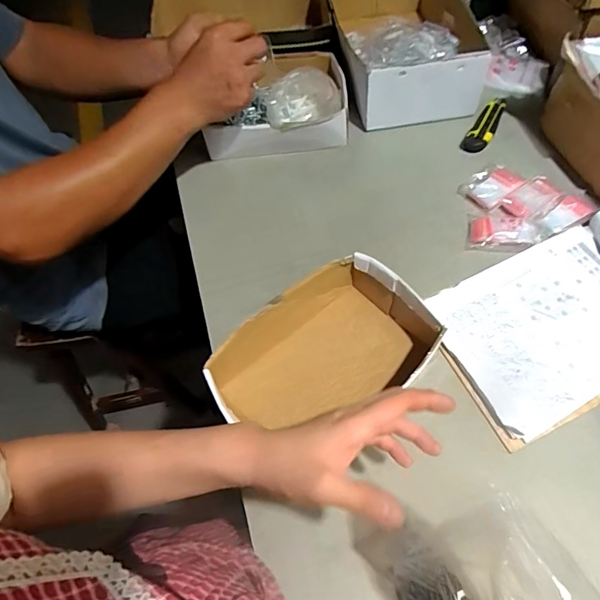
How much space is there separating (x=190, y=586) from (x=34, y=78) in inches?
39.36

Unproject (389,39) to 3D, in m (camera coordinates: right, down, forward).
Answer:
(0.152, -0.416, 0.725)

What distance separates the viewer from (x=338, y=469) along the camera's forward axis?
0.297 m

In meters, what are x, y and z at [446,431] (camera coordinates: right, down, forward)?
(0.169, 0.152, 0.462)

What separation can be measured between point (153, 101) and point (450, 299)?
0.419 meters

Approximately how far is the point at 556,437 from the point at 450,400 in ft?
0.693

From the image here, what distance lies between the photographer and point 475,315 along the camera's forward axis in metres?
0.527

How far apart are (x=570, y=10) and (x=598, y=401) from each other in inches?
24.40

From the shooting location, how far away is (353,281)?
51.5 cm

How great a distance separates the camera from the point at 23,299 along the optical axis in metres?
0.852

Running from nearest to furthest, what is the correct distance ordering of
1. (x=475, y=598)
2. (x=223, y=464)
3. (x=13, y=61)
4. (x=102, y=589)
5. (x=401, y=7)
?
(x=102, y=589) < (x=223, y=464) < (x=475, y=598) < (x=401, y=7) < (x=13, y=61)

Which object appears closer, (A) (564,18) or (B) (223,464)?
(B) (223,464)

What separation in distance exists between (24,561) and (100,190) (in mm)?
406

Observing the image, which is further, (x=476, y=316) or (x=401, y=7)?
(x=401, y=7)

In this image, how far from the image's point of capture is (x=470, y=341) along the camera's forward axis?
509 millimetres

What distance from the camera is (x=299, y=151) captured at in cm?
71.0

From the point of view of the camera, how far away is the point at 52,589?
224 millimetres

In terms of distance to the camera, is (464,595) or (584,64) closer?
(464,595)

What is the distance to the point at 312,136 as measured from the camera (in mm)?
689

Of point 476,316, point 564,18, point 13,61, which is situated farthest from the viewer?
point 13,61

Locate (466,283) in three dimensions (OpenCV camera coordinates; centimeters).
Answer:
(22.5, -2.0, 55.4)

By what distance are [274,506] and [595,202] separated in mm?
615

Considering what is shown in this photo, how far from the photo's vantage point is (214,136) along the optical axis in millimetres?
671
